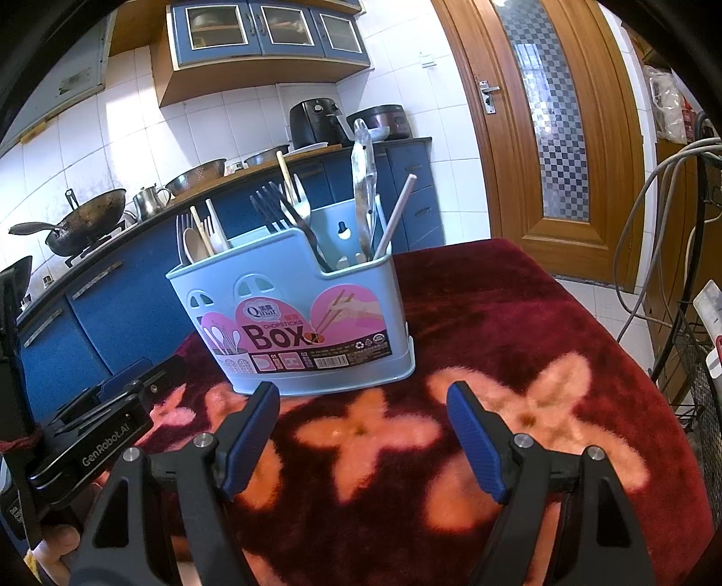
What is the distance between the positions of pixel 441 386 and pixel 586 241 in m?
1.40

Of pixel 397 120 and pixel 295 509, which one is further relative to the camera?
pixel 397 120

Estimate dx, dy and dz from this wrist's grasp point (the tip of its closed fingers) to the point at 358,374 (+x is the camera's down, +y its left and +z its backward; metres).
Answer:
(0.014, 0.004, -0.096)

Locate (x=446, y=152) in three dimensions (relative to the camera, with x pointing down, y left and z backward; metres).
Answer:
(-0.868, -0.458, -1.264)

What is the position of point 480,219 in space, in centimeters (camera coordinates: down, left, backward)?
(-52.2, -65.9, -138.3)

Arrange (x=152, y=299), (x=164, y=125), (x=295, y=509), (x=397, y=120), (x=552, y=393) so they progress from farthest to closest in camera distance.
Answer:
(x=397, y=120) → (x=164, y=125) → (x=152, y=299) → (x=552, y=393) → (x=295, y=509)

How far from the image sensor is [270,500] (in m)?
0.14

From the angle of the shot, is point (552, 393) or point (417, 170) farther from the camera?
point (417, 170)

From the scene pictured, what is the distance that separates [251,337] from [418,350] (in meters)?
0.15

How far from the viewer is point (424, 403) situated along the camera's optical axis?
0.648 feet

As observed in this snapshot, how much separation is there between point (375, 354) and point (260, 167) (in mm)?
687

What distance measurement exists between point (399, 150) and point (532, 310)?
1.16 metres

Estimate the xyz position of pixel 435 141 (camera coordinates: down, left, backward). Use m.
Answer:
(-0.936, -0.399, -1.264)

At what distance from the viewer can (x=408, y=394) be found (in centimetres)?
21.1

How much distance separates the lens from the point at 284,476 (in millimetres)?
161

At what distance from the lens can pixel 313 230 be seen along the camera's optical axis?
22.9cm

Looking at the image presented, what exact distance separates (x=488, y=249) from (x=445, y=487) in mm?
376

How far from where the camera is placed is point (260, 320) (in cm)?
20.3

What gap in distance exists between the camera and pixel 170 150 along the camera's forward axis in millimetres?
808

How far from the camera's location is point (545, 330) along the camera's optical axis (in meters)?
0.22

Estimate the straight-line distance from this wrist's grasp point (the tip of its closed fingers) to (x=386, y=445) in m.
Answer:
0.07

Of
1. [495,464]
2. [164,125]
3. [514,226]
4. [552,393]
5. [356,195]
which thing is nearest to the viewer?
[495,464]

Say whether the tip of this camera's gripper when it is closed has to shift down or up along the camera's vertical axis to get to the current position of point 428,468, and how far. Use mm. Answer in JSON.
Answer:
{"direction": "down", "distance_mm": 58}

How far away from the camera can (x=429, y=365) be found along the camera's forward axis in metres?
0.23

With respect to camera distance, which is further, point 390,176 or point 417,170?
point 417,170

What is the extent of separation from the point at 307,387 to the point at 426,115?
153.5 cm

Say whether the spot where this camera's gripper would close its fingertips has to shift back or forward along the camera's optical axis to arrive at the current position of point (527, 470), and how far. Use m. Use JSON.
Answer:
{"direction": "back", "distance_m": 0.074}
